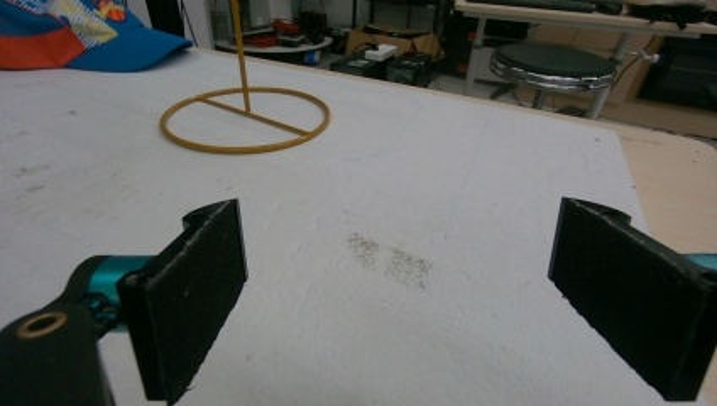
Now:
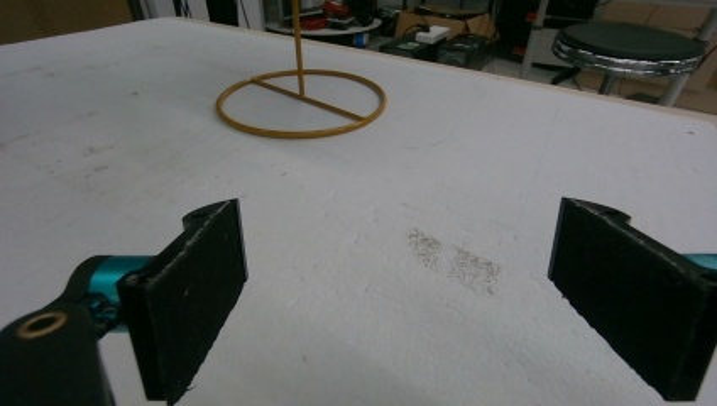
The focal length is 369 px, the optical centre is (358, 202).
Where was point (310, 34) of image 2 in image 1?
[261, 52]
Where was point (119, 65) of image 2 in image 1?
[54, 83]
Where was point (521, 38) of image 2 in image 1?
[464, 55]
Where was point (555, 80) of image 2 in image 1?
[493, 95]
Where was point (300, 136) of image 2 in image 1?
[245, 151]
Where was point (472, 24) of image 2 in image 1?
[418, 43]
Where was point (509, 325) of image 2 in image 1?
[438, 314]
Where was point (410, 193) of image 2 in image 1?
[350, 201]
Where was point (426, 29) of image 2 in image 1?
[375, 47]
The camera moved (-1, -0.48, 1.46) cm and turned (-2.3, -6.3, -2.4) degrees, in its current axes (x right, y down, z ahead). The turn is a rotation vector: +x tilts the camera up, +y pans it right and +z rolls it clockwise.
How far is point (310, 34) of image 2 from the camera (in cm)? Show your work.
In image 1: (261, 52)
Lens distortion: small
With the camera's turn undone = (261, 52) rotated by (2.3, 6.3, 2.4) degrees = (309, 35)
Disparity in x = 309 - 310 = -1 px, too small to triangulate
Depth ~ 255.9 cm
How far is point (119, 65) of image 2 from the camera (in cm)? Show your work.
In image 1: (54, 83)
Lens distortion: small
With the camera's turn undone = (54, 83) rotated by (2.3, 6.3, 2.4) degrees = (118, 65)
Disparity in x = 118 - 119 = -1 px, too small to triangulate
Depth ~ 43.3 cm
